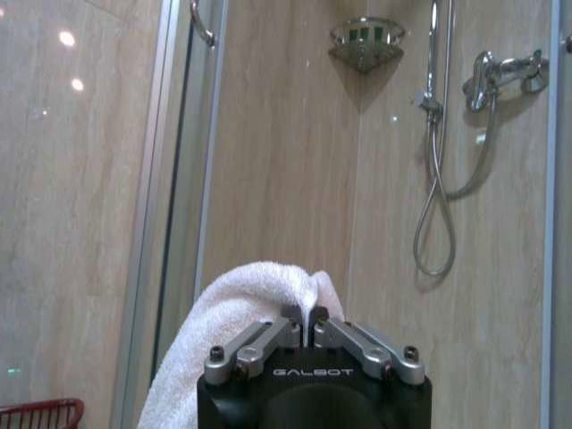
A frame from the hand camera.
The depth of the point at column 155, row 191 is 871 millimetres.
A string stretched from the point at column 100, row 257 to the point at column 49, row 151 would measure 245 millimetres.
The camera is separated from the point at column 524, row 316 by 760 millimetres.
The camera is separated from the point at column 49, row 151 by 764 millimetres.
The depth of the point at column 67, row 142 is 785 millimetres.
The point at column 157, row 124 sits 882 millimetres from the camera.
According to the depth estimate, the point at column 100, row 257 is 818 millimetres from the camera.
